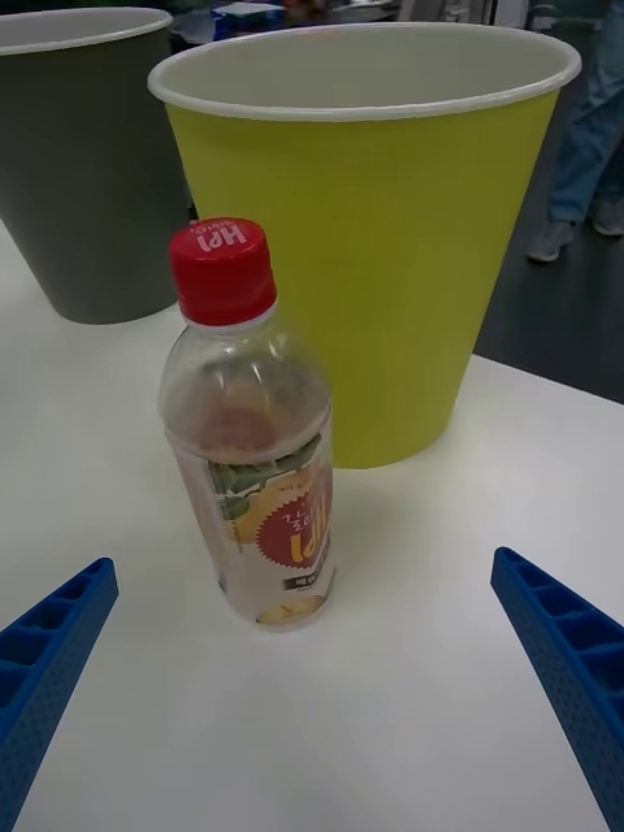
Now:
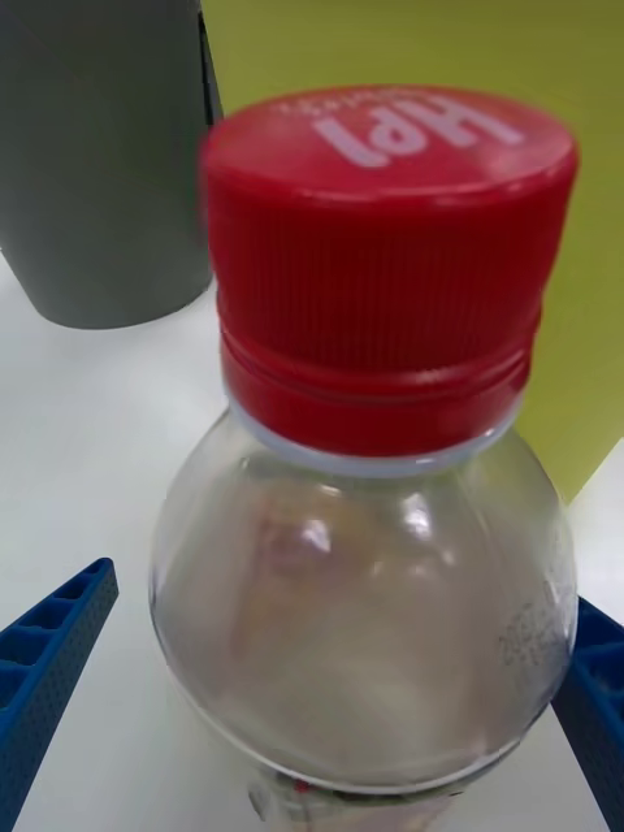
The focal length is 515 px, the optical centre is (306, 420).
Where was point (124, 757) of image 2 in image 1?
[143, 584]
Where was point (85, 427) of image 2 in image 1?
[102, 393]
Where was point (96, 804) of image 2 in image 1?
[128, 607]
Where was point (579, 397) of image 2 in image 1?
[404, 340]
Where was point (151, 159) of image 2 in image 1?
[143, 193]
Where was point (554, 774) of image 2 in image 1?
[410, 577]
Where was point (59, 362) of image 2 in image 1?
[77, 348]
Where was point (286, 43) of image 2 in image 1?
[215, 161]
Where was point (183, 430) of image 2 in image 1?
hidden
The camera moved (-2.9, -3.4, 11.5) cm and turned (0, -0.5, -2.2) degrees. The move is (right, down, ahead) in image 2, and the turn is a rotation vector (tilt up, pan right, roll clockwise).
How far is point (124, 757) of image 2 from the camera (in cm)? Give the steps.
Same point in image 1: (143, 584)
Lens distortion: too large to triangulate
Estimated depth ≈ 19.3 cm
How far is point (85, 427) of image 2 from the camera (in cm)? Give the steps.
Same point in image 1: (102, 393)
Lens distortion: small
Corrected for the turn = (102, 393) rotated by (0, 0.5, 2.2) degrees = (108, 385)
Parallax in y = 385 − 427 = -42 px
Pixels from centre = 385 − 420 = -35 px
Depth = (focal length × move down − pixels from centre × move ahead) ÷ parallax = (515 × (-3.4) − (-35) × 11.5) ÷ (-42) = (-1751 − (-402.5)) ÷ (-42) = -1348.5 ÷ (-42) = 32.1 cm
